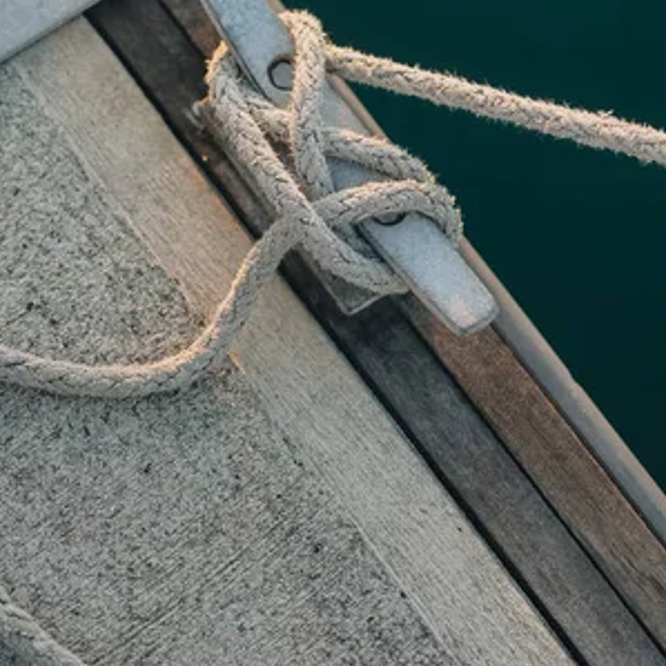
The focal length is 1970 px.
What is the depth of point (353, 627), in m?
1.64
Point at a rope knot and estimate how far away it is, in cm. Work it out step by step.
Position in the image: (324, 163)
Edges: (221, 45), (404, 288)
Size in pixels = sqrt((404 - 221)^2 + (288 - 45)^2) = 304 px
Physical size: about 26.0 cm
Depth = focal length * physical size / size in pixels = 1970 * 26.0 / 304 = 168.5 cm
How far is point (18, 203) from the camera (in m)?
1.75
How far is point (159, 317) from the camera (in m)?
1.72
